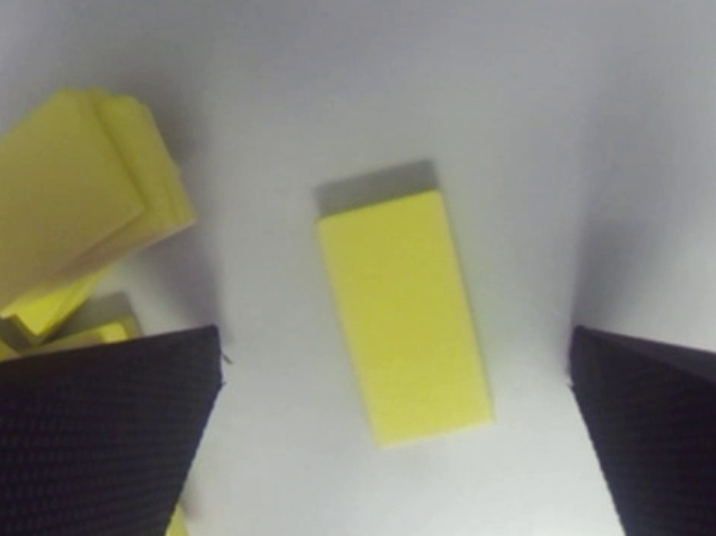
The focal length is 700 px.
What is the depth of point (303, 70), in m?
0.117
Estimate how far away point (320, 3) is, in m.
0.116
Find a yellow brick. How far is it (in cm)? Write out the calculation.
Location: (400, 315)
Endpoints: (344, 334), (466, 304)
Size in the image = sqrt((466 - 344)^2 + (334 - 304)^2) = 126 px
True size: about 2.1 cm
Distance = focal length * true size / size in the image = 700 * 2.1 / 126 = 11.7 cm
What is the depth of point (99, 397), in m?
0.074
